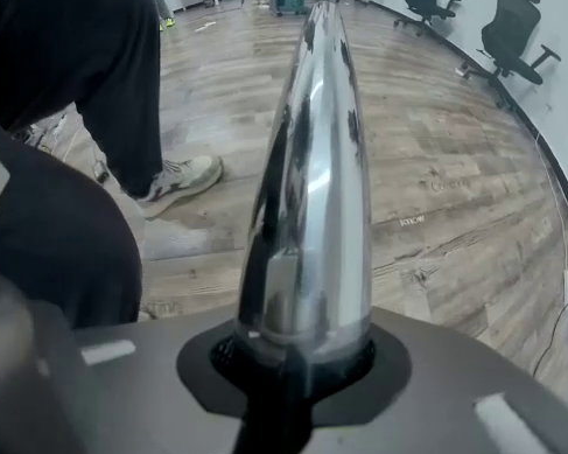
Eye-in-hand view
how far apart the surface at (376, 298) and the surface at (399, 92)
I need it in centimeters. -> About 86.9 cm.
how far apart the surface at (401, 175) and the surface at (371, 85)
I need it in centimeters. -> About 50.1 cm.
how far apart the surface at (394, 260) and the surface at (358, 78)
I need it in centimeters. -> About 80.2 cm.
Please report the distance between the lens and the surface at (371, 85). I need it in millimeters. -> I'd say 590 mm.
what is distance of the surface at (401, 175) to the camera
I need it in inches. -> About 17.7 in.
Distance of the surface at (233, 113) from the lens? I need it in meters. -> It's 0.552 m away.
